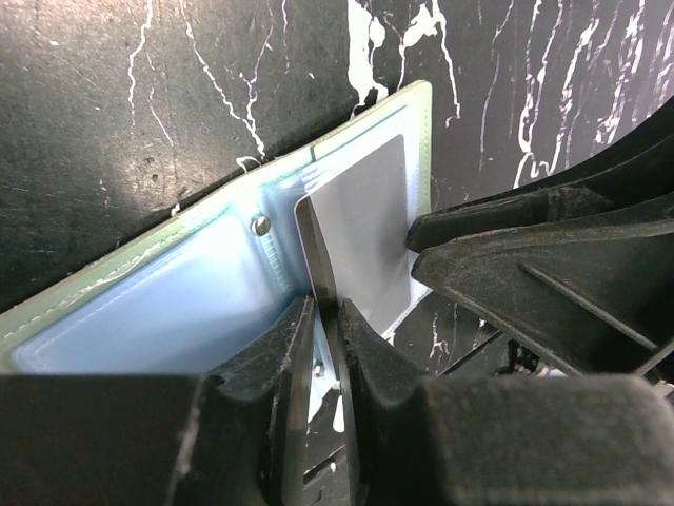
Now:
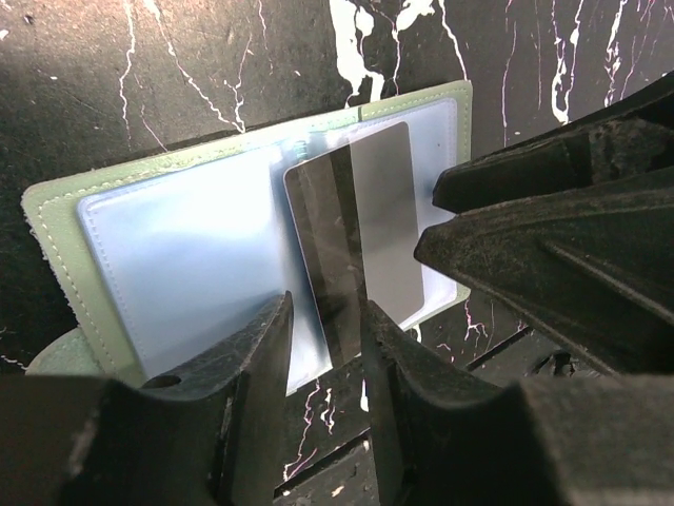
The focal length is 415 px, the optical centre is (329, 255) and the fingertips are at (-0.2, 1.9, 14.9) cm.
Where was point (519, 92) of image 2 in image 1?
[496, 120]
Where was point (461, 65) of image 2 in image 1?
[453, 89]
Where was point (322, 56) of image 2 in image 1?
[336, 61]
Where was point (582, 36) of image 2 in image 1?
[547, 76]
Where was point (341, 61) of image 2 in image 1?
[352, 69]
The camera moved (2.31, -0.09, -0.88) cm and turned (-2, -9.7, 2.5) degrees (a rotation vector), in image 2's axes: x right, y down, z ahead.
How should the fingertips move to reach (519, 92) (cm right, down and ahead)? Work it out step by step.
Same point in image 1: (496, 120)
Lens distortion: small
Without the rotation = (496, 120) rotated by (2, 9.7, -2.5) degrees = (580, 81)
Parallax in x = 580 - 519 = 61 px
Pixels from centre = 580 - 329 = 251 px
Depth = (focal length * move right - pixels from centre * move ahead) / parallax = (415 * 2.31 - 251 * (-0.88)) / 61 = (958.65 - (-220.88)) / 61 = 1179.53 / 61 = 19.3 cm
Right of the camera: about 9.0 cm
Down from the camera: about -7.7 cm
Offset = (right, down, depth) - fingertips = (9.0, -7.7, 19.3) - (-0.2, 1.9, 14.9) = (9.2, -9.6, 4.4) cm
If I closed now, would that point be between the fingertips? no
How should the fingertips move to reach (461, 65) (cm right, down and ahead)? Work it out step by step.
Same point in image 1: (453, 89)
Lens distortion: small
Without the rotation = (453, 89) rotated by (2, 9.7, -2.5) degrees = (529, 53)
Parallax in x = 529 - 461 = 68 px
Pixels from centre = 529 - 329 = 200 px
Depth = (focal length * move right - pixels from centre * move ahead) / parallax = (415 * 2.31 - 200 * (-0.88)) / 68 = (958.65 - (-176)) / 68 = 1134.65 / 68 = 16.7 cm
Right of the camera = (x - centre x) * depth / focal length = (461 - 329) * 16.7 / 415 = 5.3 cm
Down from the camera = (y - centre y) * depth / focal length = (65 - 255) * 16.7 / 415 = -7.6 cm
Offset = (right, down, depth) - fingertips = (5.3, -7.6, 16.7) - (-0.2, 1.9, 14.9) = (5.5, -9.5, 1.8) cm
If I closed now, would that point be between the fingertips? no
